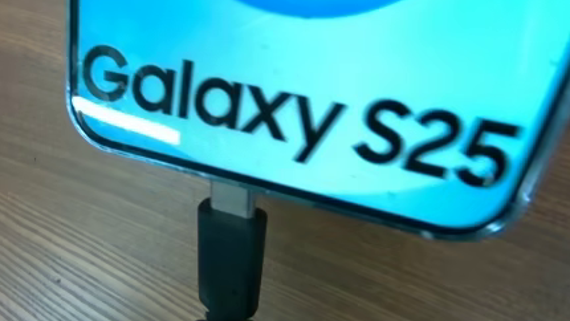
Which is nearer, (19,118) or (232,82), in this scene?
(232,82)

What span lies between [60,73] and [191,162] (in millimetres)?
338

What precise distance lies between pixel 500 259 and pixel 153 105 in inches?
9.80

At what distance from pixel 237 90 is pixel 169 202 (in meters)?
0.264

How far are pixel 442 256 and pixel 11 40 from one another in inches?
15.24

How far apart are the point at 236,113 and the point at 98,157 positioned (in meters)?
0.301

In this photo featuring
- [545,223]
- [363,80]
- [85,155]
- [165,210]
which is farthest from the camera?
[85,155]

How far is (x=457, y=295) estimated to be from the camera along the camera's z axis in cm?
26.1

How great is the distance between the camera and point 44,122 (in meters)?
0.343

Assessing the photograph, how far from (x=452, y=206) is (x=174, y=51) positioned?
1.73 inches

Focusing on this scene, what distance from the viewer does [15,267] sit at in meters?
0.337

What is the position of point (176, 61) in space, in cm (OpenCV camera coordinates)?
(-1.6, -1.4, 6.1)

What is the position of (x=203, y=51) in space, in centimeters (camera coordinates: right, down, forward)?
(-1.2, -1.5, 6.0)

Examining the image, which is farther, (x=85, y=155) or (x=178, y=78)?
(x=85, y=155)

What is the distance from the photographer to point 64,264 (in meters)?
0.326

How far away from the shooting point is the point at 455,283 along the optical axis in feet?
0.859

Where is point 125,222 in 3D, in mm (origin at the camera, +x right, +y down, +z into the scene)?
(-123, 47, 316)

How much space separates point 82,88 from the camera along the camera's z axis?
0.064 m

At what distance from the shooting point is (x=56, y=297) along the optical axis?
0.325 metres

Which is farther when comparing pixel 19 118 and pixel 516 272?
pixel 19 118

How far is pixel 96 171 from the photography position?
1.071 feet

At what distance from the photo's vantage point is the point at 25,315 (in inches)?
13.03

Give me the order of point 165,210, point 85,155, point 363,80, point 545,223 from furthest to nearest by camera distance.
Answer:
point 85,155 → point 165,210 → point 545,223 → point 363,80
